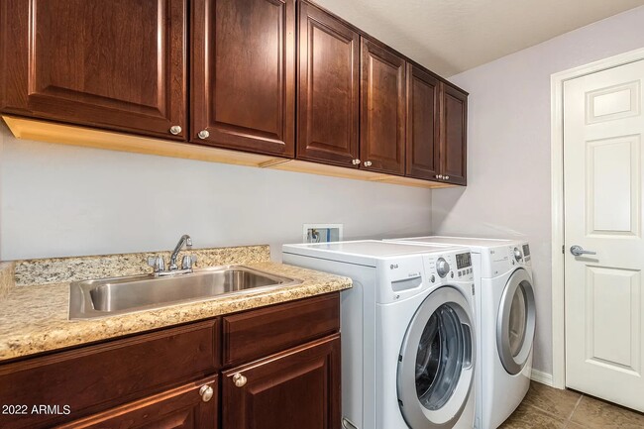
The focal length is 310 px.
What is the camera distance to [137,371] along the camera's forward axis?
2.55ft

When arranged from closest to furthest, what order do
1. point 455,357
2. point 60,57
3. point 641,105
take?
point 60,57 → point 455,357 → point 641,105

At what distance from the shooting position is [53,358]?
0.67 meters

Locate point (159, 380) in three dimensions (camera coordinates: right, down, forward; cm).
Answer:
(-43, 44, 81)

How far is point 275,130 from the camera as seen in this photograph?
4.53ft

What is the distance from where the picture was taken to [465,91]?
2.59 metres

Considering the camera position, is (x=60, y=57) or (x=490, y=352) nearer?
(x=60, y=57)

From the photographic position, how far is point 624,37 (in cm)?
189

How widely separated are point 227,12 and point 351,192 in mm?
1352

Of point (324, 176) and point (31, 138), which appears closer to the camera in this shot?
point (31, 138)

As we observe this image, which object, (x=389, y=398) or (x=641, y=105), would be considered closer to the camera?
(x=389, y=398)

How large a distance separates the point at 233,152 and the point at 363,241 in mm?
1047

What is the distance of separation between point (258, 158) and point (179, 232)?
523mm

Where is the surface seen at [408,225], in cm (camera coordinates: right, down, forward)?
(77, 10, 272)

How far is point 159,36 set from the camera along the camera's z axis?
1.08m

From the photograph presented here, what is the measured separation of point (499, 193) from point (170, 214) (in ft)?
7.74

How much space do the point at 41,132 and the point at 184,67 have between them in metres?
0.55

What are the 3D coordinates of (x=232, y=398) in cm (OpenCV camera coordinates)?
(-27, 56, 93)

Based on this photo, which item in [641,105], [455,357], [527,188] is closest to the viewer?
[455,357]

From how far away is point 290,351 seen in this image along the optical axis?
1.08 meters

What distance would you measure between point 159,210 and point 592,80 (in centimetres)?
274

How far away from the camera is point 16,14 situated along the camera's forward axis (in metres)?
0.87

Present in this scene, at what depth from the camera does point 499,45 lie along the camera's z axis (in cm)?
223
